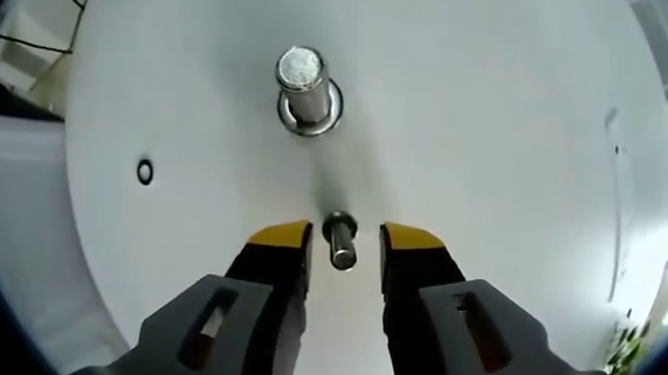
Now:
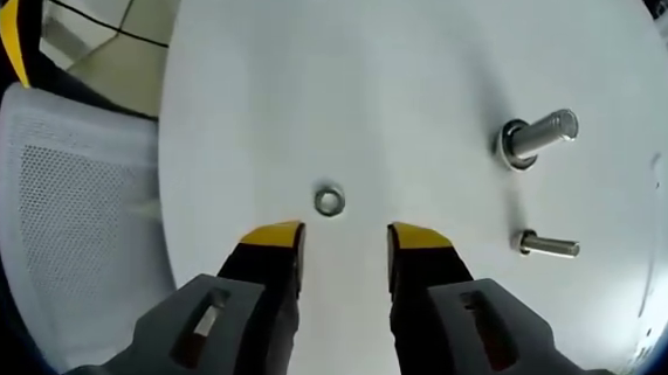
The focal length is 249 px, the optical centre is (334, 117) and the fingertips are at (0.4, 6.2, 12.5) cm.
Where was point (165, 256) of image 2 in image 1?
[81, 249]
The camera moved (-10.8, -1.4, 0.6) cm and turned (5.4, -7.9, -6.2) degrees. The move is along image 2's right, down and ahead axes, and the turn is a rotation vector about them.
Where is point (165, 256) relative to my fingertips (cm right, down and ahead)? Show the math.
Same point in image 1: (81, 249)
Lens distortion: too large to triangulate
Depth by eye ≈ 14.4 cm
Right of the camera ≈ -13.8 cm
Down from the camera ≈ 11.3 cm
From the fingertips = (right, down, depth) - fingertips = (-13.8, 11.3, 14.4) - (0.4, 6.2, 12.5) = (-14.2, 5.1, 1.9) cm
Would closing now pinch that exact spot? no
